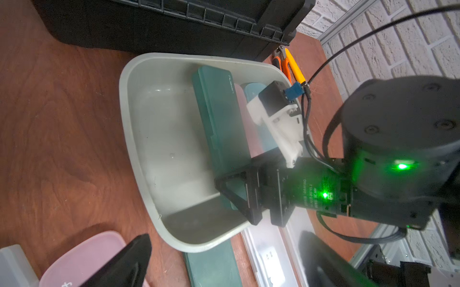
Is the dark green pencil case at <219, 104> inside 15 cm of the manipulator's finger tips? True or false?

False.

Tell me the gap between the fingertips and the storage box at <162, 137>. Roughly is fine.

8 in.

